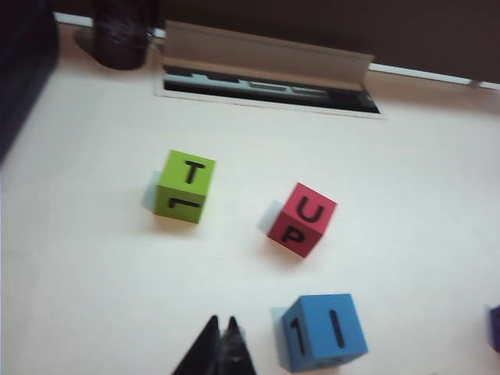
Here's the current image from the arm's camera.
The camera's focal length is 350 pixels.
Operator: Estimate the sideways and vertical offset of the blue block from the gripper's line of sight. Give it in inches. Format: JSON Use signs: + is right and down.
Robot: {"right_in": 2, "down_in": 7}
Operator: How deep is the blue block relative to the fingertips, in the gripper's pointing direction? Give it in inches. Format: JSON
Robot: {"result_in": 5}
